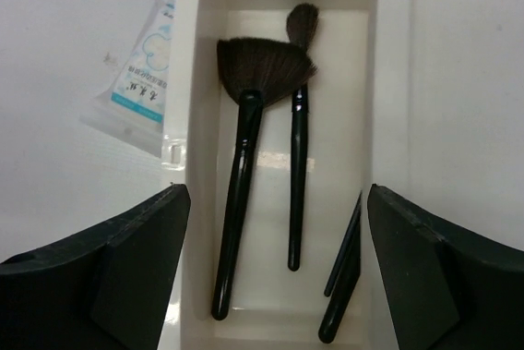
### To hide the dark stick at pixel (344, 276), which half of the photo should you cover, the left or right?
right

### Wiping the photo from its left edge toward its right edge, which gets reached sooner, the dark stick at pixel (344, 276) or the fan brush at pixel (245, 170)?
the fan brush

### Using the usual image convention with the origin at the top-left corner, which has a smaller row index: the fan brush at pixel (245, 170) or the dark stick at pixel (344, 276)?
the fan brush

